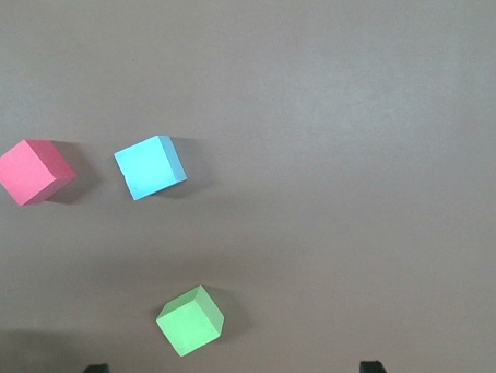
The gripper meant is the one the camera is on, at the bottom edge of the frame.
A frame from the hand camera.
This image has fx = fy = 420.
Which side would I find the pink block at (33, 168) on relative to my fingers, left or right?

left

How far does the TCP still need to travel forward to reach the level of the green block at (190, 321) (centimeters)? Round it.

36 centimeters

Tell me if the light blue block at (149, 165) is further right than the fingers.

no

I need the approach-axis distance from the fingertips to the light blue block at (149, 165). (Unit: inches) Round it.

14 inches

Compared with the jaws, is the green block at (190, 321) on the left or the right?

left

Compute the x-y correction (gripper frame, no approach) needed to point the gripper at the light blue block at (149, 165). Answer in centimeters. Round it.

left by 12 centimeters, then up by 8 centimeters

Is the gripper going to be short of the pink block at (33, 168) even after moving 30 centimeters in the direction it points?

yes

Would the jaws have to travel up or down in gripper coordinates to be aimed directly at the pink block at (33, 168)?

up

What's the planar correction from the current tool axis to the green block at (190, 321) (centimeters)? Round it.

left by 8 centimeters, then down by 12 centimeters

